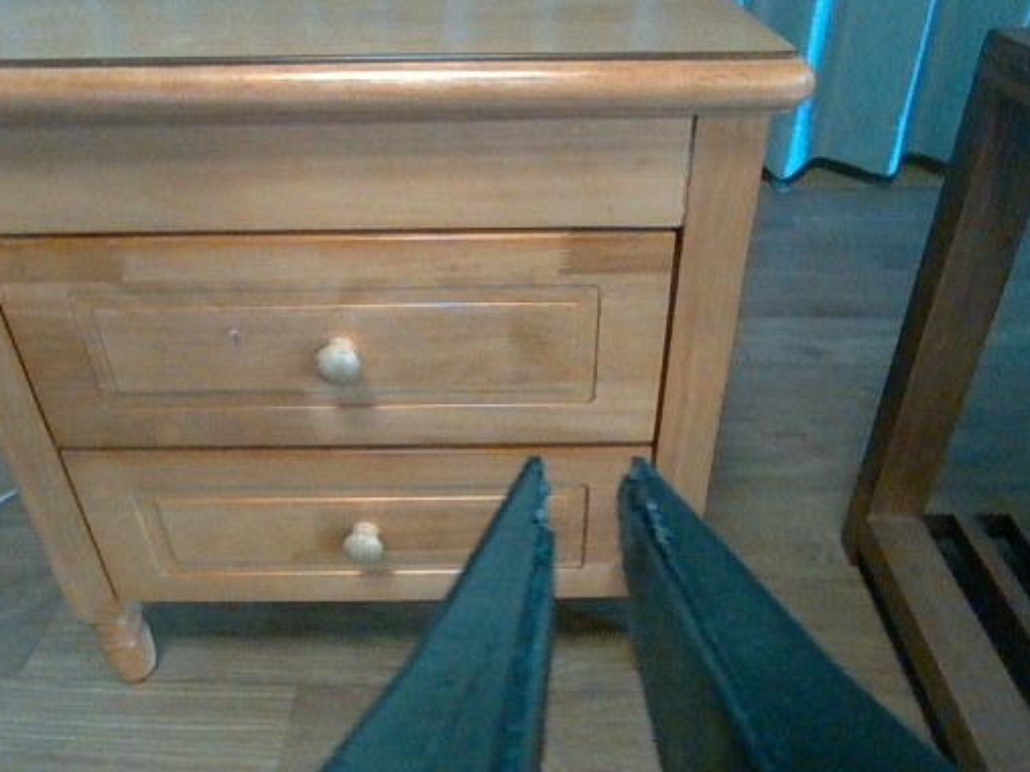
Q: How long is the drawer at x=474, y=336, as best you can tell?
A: 377 millimetres
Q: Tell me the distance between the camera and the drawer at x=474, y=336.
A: 468 millimetres
